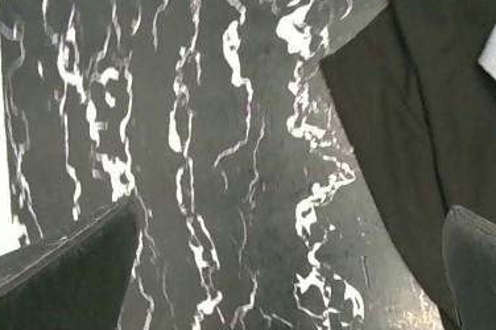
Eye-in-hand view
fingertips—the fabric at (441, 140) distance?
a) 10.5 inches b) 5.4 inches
a) 10.5 inches
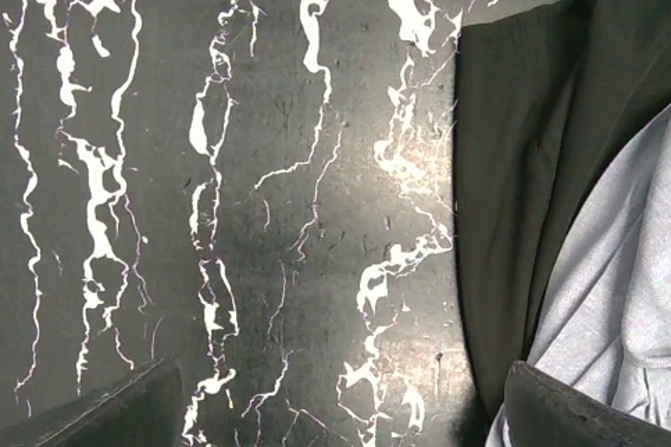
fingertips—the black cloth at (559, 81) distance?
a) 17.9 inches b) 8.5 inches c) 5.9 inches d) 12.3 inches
b) 8.5 inches
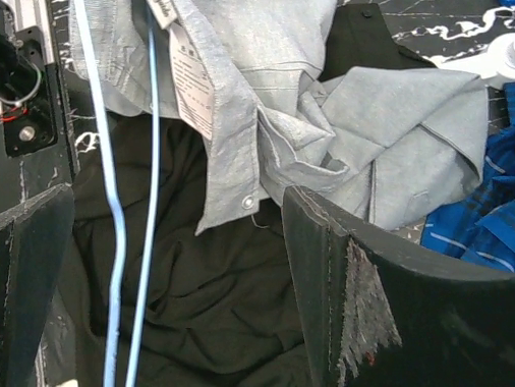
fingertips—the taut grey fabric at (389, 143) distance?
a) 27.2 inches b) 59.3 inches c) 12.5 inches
c) 12.5 inches
